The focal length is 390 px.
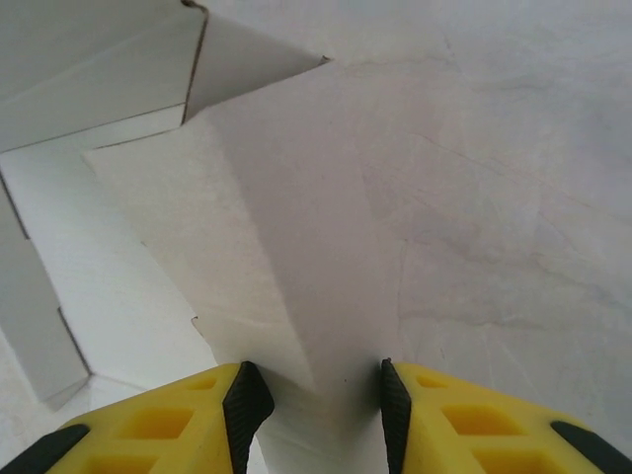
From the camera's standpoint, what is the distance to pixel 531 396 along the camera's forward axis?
16.5cm

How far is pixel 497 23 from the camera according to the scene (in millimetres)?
251

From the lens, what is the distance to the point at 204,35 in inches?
2.27

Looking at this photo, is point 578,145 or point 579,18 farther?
point 579,18

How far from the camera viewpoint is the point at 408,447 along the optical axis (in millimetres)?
68

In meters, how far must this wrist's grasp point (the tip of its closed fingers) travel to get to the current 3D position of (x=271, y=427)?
0.022

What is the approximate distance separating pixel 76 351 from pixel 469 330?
0.214 meters

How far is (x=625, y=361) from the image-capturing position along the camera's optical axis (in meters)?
0.162

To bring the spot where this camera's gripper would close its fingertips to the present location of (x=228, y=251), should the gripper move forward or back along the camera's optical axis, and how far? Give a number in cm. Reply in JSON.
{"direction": "back", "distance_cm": 1.8}

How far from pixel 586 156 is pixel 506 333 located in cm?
10.5

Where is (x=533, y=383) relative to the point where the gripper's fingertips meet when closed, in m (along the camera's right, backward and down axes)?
(0.095, -0.074, 0.028)

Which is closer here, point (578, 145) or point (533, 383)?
point (533, 383)

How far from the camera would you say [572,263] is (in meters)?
0.182

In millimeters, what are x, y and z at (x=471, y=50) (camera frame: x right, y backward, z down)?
(103, -247, -120)

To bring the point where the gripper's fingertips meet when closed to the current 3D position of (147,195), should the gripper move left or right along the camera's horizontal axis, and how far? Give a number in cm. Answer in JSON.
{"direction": "left", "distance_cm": 3.5}

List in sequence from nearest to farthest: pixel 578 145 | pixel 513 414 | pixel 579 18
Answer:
1. pixel 513 414
2. pixel 578 145
3. pixel 579 18

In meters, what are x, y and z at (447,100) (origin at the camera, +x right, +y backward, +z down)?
(0.084, -0.237, -0.085)

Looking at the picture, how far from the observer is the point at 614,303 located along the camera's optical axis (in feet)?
0.562

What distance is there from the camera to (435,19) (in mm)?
266

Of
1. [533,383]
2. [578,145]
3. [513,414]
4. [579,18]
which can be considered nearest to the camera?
[513,414]

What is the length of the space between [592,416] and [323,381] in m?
0.141

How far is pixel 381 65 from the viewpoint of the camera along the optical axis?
261mm

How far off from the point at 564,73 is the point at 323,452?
243 millimetres

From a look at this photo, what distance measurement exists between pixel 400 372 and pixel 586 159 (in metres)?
0.186

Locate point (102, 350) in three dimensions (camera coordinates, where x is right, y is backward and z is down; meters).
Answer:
(-0.116, -0.213, 0.062)

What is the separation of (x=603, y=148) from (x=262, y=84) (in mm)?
209

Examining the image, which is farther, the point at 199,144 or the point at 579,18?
the point at 579,18
